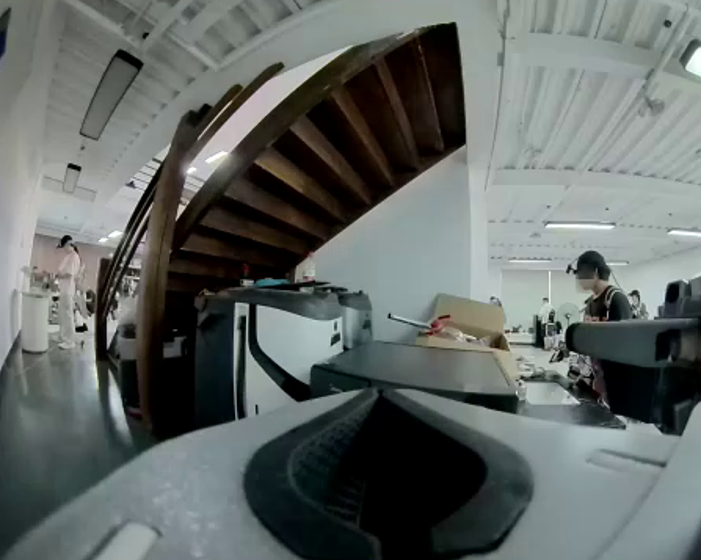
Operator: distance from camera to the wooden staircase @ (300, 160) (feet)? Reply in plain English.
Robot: Relative to the camera, the wooden staircase @ (300, 160) sits at a depth of 5.0 feet.
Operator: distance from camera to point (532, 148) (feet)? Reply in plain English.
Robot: Relative to the camera, point (532, 148) sits at a depth of 6.0 feet.
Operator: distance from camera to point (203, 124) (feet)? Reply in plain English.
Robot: Relative to the camera, point (203, 124) sits at a depth of 4.5 feet.
